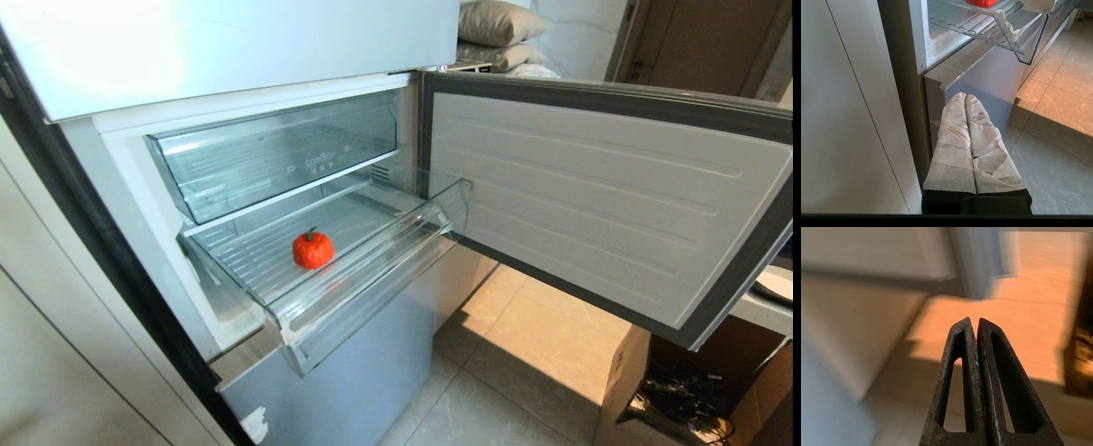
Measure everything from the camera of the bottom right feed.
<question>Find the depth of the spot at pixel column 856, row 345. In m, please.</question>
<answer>1.184 m</answer>
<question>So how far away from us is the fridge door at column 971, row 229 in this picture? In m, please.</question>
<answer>0.357 m</answer>
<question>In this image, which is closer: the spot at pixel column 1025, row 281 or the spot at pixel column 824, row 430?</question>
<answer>the spot at pixel column 824, row 430</answer>
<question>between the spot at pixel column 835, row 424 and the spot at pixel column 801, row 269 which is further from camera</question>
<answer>the spot at pixel column 835, row 424</answer>
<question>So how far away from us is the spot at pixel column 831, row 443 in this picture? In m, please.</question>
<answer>1.005 m</answer>
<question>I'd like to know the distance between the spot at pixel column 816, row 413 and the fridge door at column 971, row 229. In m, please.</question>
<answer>0.777 m</answer>
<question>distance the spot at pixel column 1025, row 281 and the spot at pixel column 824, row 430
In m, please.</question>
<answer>1.169 m</answer>
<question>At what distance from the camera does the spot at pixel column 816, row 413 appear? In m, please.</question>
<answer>0.939 m</answer>
